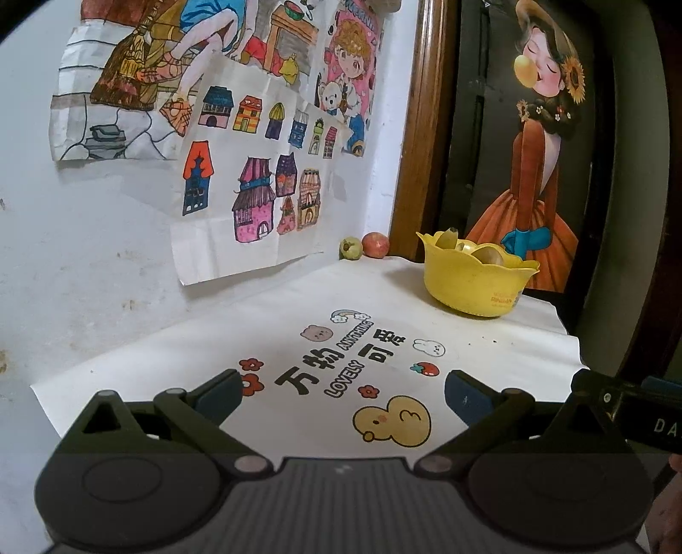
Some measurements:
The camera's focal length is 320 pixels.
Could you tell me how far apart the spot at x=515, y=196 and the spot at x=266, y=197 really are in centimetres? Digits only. 90.6
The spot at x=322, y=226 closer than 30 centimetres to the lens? No
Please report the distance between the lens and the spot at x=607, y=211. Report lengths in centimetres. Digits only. 113.5
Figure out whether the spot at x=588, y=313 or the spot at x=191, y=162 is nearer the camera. spot at x=191, y=162
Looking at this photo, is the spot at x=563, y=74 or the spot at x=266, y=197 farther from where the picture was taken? spot at x=563, y=74
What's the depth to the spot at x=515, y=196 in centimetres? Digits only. 94.3
